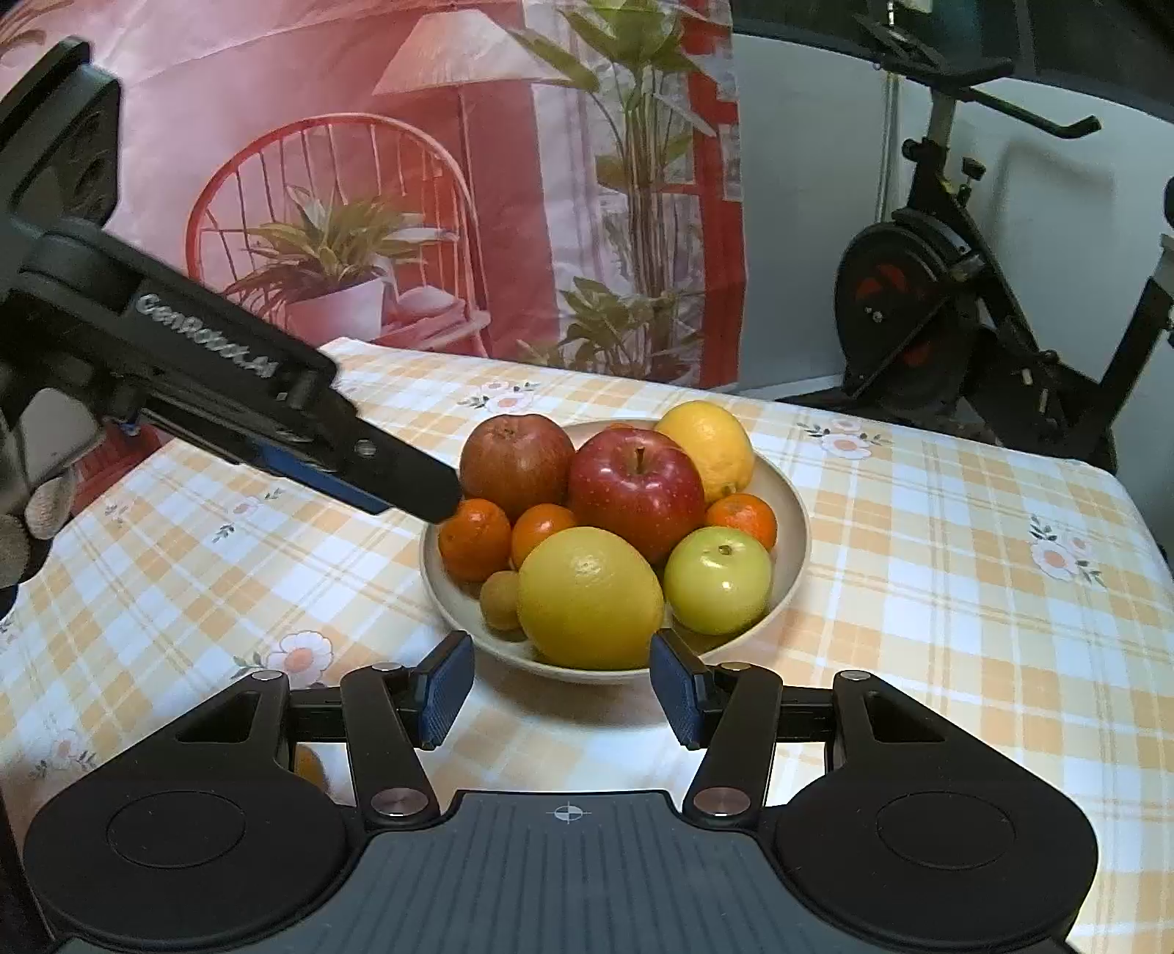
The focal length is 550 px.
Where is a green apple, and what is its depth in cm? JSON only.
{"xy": [719, 571], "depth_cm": 21.3}
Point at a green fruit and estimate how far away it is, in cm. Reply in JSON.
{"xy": [588, 594], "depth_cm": 20.5}
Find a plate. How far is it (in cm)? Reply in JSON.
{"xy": [454, 601], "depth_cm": 25.6}
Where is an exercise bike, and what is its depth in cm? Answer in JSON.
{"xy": [915, 276], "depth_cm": 92.9}
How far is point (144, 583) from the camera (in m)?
0.307
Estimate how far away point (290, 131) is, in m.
0.505
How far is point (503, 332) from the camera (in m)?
0.817
